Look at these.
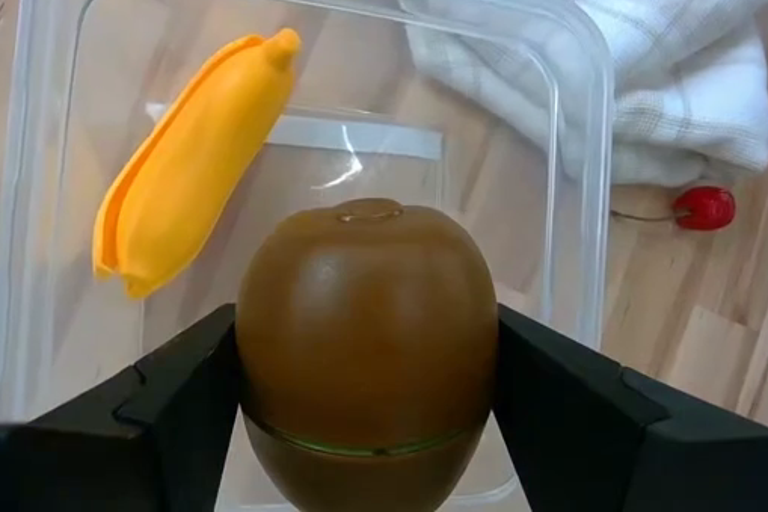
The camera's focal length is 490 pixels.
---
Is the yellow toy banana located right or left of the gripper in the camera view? left
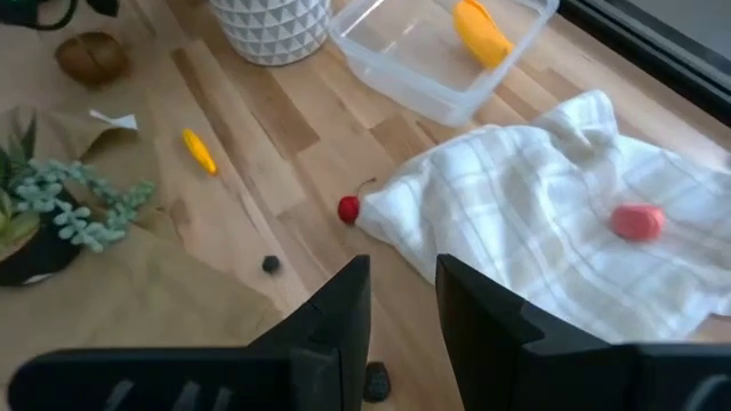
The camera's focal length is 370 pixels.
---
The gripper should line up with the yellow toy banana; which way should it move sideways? right
